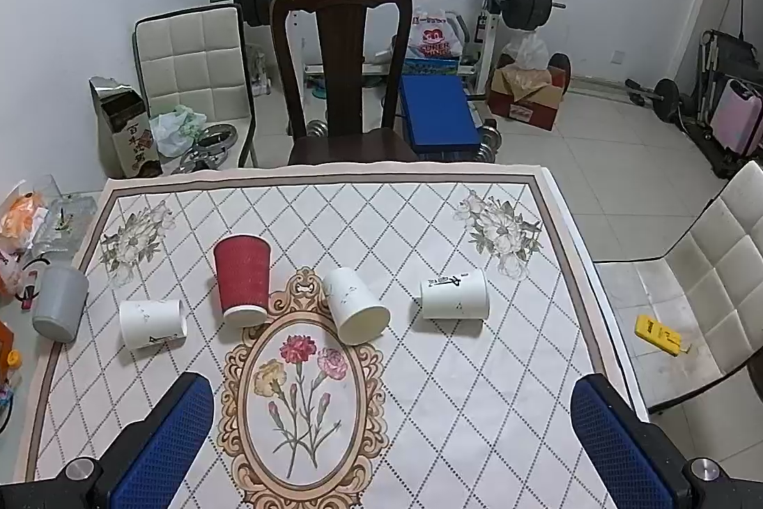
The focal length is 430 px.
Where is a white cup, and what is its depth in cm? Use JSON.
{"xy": [358, 313], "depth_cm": 54.0}
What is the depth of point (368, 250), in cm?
69.2
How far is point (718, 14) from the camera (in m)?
2.00
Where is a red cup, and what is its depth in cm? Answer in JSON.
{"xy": [242, 259], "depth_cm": 57.8}
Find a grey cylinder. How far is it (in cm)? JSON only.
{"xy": [60, 303], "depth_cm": 51.9}
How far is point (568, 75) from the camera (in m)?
2.23
